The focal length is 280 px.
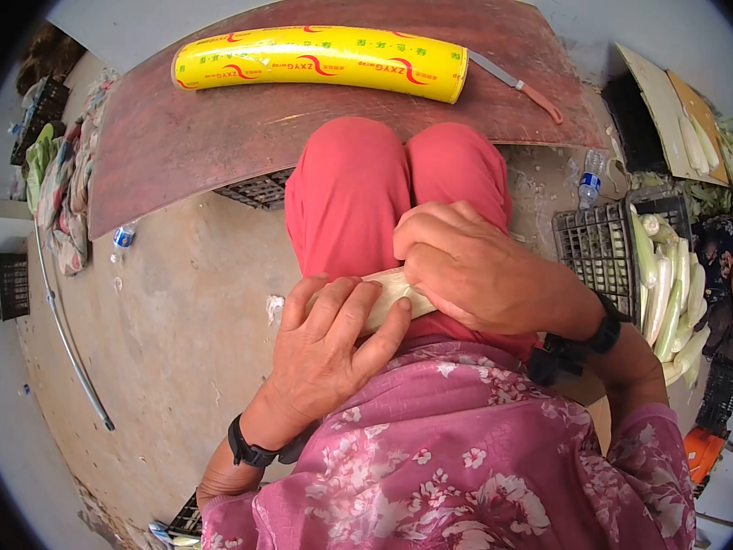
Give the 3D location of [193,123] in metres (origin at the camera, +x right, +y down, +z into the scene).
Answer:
(-0.275, -0.238, 0.335)

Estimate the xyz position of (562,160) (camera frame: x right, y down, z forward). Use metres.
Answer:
(0.559, -0.340, 0.619)

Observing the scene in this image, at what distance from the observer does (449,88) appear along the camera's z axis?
27.4 cm

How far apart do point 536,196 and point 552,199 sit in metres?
0.06

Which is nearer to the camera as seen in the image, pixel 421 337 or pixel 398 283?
pixel 398 283

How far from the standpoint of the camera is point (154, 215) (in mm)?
639

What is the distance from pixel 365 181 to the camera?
0.23 meters

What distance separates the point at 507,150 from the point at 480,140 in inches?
18.62

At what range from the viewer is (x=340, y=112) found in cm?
33.8

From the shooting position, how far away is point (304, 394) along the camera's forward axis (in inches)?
8.25

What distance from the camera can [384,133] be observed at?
9.02 inches

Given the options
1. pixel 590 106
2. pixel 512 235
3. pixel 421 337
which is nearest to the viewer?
pixel 421 337

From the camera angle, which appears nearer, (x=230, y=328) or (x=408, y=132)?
(x=408, y=132)

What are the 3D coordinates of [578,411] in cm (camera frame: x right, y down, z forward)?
(18.2, 11.8, 17.1)

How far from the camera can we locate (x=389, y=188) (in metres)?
0.24

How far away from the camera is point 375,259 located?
0.27m

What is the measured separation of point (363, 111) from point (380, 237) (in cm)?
20.5

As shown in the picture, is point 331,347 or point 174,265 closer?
point 331,347

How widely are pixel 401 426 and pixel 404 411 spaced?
2.4 cm

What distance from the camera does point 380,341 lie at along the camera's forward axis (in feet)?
0.63

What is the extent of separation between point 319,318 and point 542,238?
66.1 cm

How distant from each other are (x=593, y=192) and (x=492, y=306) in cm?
74.1

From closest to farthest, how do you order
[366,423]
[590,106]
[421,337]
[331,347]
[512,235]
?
1. [331,347]
2. [366,423]
3. [421,337]
4. [590,106]
5. [512,235]
